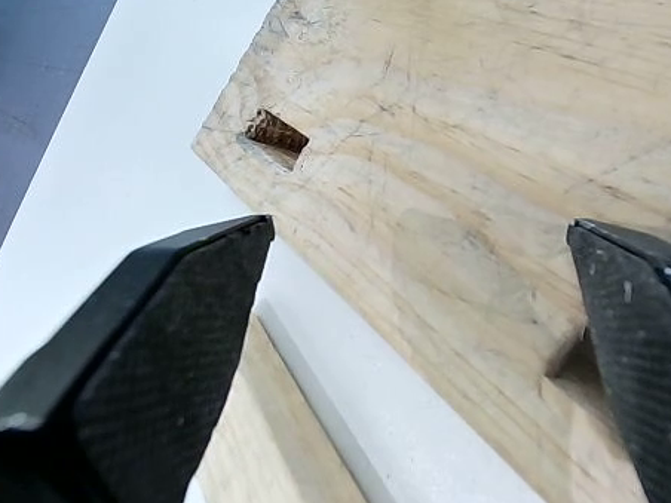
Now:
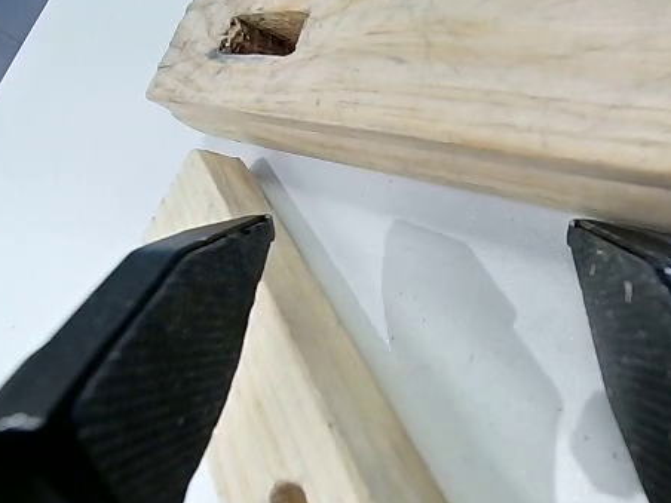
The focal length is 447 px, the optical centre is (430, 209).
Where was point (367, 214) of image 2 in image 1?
[354, 359]
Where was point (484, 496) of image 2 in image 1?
out of view
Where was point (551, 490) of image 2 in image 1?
out of view
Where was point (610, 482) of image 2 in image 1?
out of view
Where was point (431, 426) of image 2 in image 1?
out of view
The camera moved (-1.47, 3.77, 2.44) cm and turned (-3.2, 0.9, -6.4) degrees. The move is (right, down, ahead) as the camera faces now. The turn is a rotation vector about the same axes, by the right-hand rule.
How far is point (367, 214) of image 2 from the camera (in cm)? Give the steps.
Match in image 1: (354, 359)
Lens distortion: small
Without the rotation = (354, 359) rotated by (3.2, -0.9, 6.4) degrees = (333, 323)
Shift in y = 323 - 214 = 109 px
Pixels from centre = 323 - 209 = 114 px
Depth = (focal length * move down - pixels from centre * move ahead) / shift = (447 * 3.77 - 114 * 2.44) / 109 = (1685.19 - 278.16) / 109 = 1407.03 / 109 = 12.9 cm
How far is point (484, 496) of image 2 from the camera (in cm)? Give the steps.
Match in image 1: out of view, so can't triangulate
Estimated depth ~ 9.0 cm
